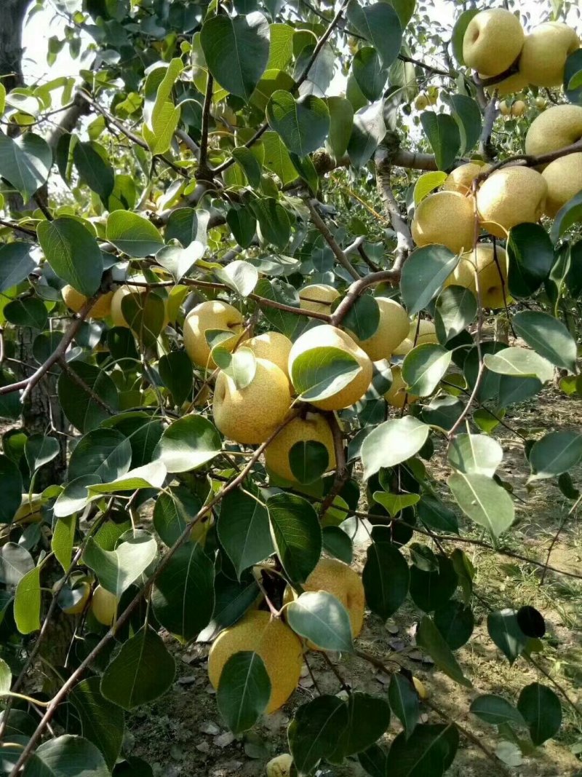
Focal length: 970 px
The breadth of the yellow pear at (266, 647) is about 0.080 m.
In reality, the cluster of pears at (278, 372) is 0.170 m wide.
Taking depth into account, the yellow pear at (266, 647) and the cluster of pears at (278, 372) are 0.236 m apart.
The green leaf at (185, 592) is approximately 0.050 m in width.
